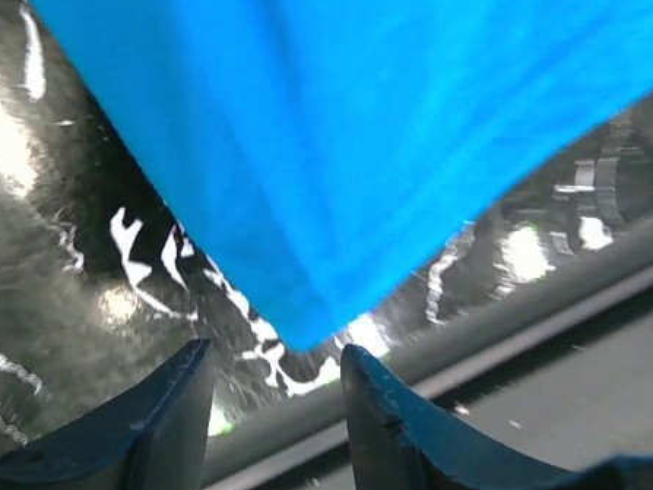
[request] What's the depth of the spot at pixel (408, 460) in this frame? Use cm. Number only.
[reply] 7.4
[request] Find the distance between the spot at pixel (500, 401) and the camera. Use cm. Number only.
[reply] 22.2
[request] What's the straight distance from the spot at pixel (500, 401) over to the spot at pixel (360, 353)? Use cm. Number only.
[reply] 11.4
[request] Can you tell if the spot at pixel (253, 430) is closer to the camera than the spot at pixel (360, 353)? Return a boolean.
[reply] false
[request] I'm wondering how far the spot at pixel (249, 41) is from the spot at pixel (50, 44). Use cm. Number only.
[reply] 4.5
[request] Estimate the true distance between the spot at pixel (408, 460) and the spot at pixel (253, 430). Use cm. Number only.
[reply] 12.9
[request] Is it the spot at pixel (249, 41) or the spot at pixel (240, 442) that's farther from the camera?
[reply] spot at pixel (240, 442)
